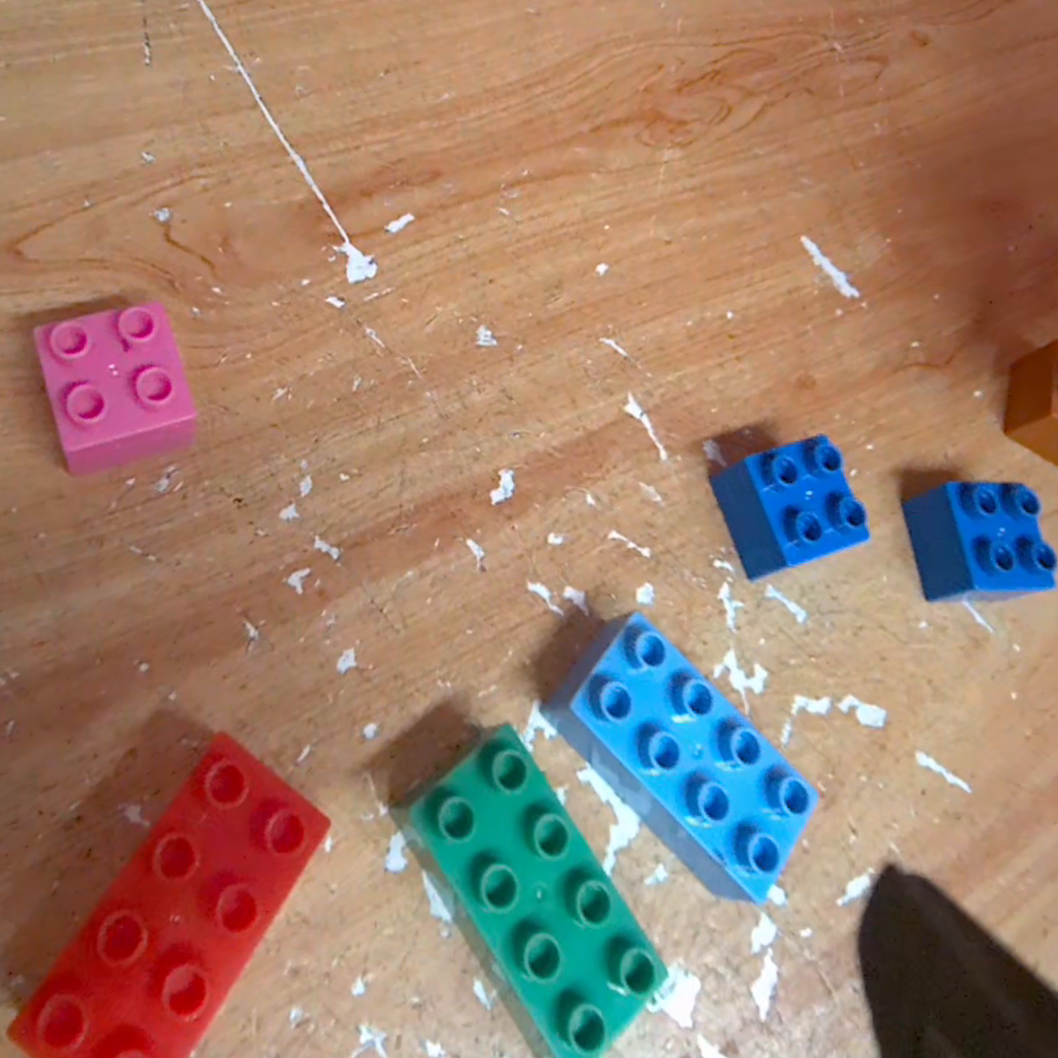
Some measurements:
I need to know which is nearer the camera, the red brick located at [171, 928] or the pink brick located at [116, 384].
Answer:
the red brick
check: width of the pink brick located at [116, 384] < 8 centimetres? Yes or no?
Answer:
yes
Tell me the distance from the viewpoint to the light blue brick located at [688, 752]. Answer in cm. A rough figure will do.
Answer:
approximately 22 centimetres
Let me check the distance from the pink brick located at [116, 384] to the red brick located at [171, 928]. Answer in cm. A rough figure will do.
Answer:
approximately 11 centimetres
